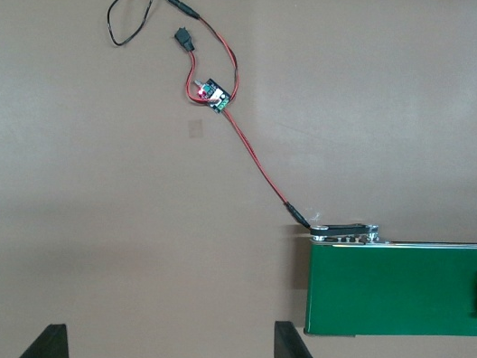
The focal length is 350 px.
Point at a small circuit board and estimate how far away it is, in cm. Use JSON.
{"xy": [209, 90], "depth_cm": 57.6}
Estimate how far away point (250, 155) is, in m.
0.599
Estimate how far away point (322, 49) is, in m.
0.581
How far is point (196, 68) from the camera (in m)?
0.580
